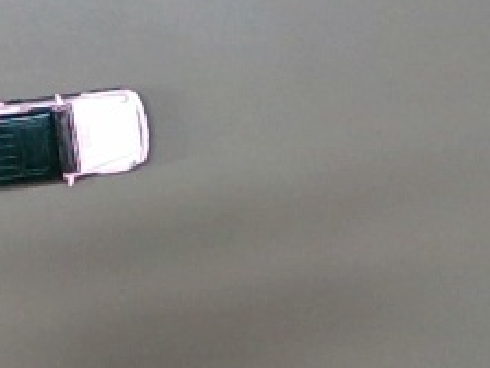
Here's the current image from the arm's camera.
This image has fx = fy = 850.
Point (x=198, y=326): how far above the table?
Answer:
It's 0.0cm up.
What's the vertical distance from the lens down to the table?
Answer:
The camera is at 54.0cm.
